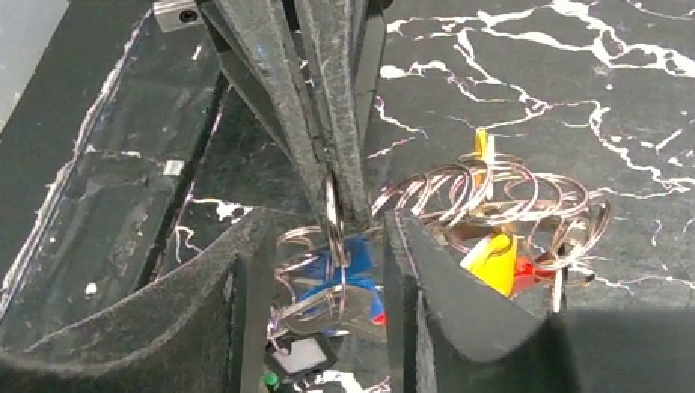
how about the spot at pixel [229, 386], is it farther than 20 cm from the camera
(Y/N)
N
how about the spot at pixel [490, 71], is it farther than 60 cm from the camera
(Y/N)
N
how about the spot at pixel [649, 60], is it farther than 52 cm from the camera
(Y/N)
N
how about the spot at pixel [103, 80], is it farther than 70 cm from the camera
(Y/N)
N
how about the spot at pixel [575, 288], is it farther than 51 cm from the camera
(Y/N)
N
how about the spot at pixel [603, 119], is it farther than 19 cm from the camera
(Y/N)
Y
